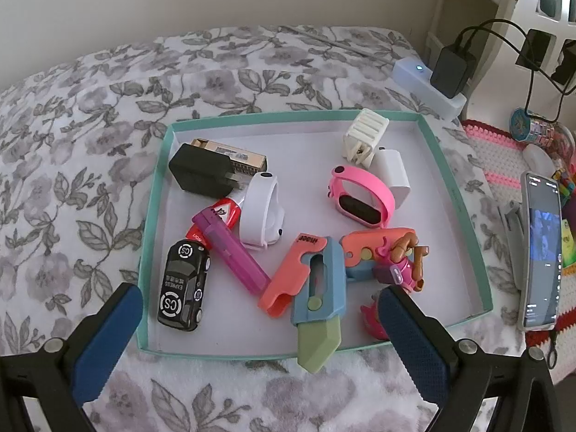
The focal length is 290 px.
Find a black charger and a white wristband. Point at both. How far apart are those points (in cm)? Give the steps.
Black charger: pixel (202, 170), depth ~ 24.1 cm
White wristband: pixel (263, 211), depth ~ 21.3 cm
Offset in the image plane ~ 6.2 cm
Depth offset = 24.1 - 21.3 = 2.8 cm
Straight-line distance = sqrt(offset in the image plane**2 + depth offset**2) = sqrt(6.2**2 + 2.8**2) = 6.8 cm
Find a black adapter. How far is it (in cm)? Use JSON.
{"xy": [451, 65], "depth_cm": 26.8}
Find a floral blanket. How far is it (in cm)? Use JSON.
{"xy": [67, 172], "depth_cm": 31.6}
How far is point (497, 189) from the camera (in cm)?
27.0
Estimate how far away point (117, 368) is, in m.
0.195
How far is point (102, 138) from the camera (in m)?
0.341
